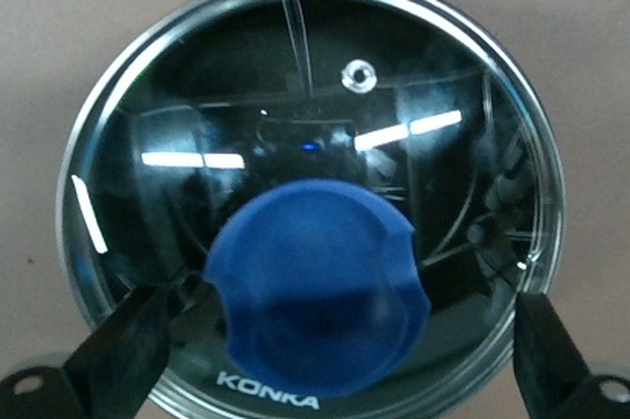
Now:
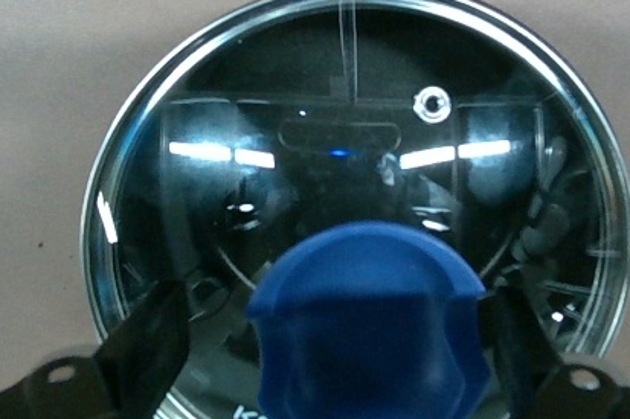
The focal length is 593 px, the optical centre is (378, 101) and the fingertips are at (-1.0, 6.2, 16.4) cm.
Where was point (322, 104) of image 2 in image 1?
[280, 100]
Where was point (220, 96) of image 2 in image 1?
[183, 103]
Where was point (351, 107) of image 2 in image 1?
[307, 99]
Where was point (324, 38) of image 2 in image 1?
[273, 36]
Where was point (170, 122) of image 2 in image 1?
[138, 133]
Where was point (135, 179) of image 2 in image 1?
[113, 189]
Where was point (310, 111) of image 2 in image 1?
[270, 109]
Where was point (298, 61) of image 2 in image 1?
[252, 60]
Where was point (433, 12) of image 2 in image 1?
out of view
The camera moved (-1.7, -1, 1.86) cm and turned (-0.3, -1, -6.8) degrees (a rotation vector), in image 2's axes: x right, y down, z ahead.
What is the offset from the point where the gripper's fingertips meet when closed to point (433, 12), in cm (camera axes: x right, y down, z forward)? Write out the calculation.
Same point in image 1: out of view, so can't triangulate
Depth ≈ 17.1 cm
Right of the camera = (x - centre x) × depth / focal length = (433 - 378) × 17.1 / 593 = 1.6 cm
Down from the camera = (y - centre y) × depth / focal length = (12 - 101) × 17.1 / 593 = -2.6 cm
From the fingertips = (right, down, depth) - fingertips = (1.6, -2.6, 17.1) - (-1.0, 6.2, 16.4) = (2.6, -8.8, 0.7) cm
Between the fingers? no
